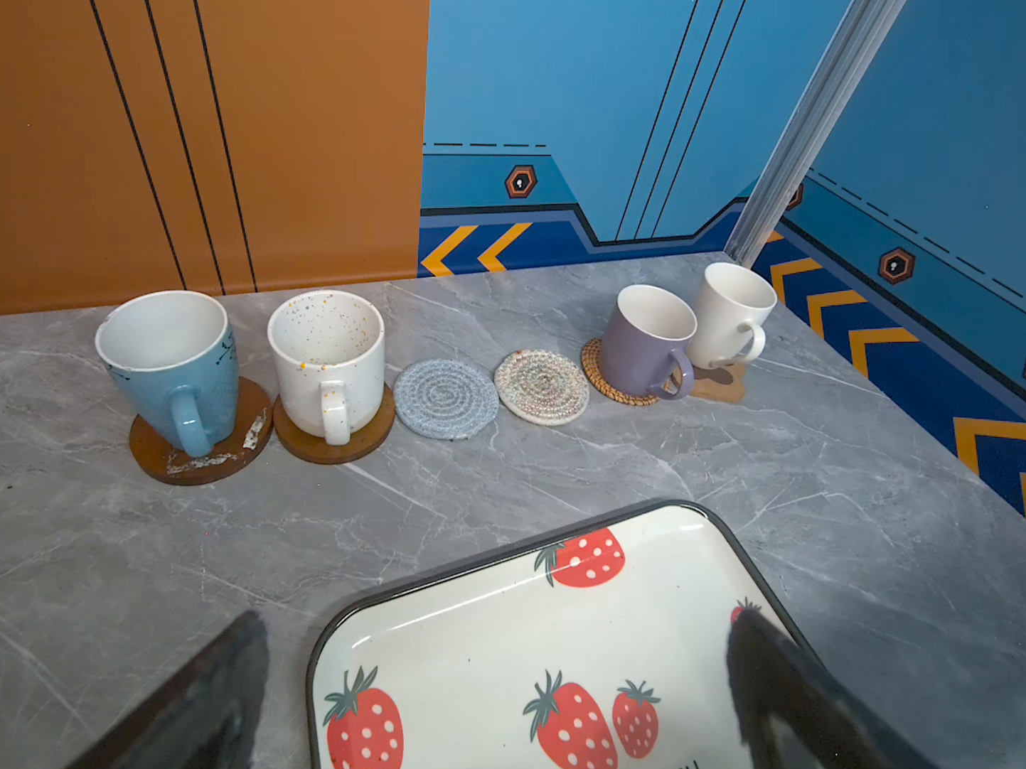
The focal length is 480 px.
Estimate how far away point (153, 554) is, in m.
0.35
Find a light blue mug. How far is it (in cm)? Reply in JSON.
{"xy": [163, 341], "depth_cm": 38.1}
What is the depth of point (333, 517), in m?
0.39
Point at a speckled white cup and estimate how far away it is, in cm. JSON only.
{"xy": [325, 329], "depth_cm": 43.5}
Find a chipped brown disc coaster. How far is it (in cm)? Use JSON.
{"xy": [163, 462], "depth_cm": 39.0}
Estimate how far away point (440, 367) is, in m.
0.52
